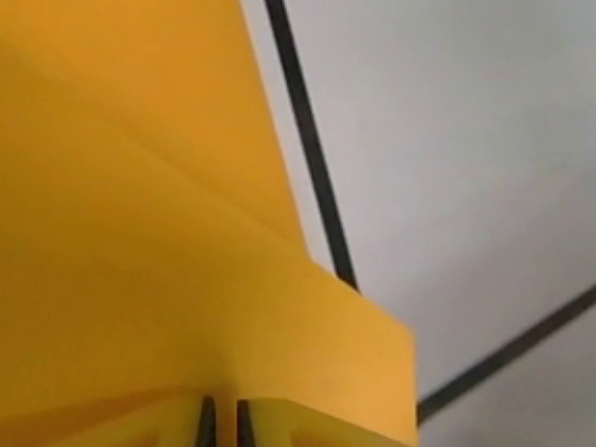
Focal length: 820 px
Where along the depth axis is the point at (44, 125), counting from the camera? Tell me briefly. 3.0 inches or so.
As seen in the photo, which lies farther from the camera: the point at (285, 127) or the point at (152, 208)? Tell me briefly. The point at (285, 127) is the more distant one.
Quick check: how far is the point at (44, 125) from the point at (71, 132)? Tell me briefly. 0.1 inches
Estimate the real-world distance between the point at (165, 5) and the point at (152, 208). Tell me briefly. 1.3 inches
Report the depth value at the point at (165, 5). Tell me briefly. Its depth is about 4.1 inches.
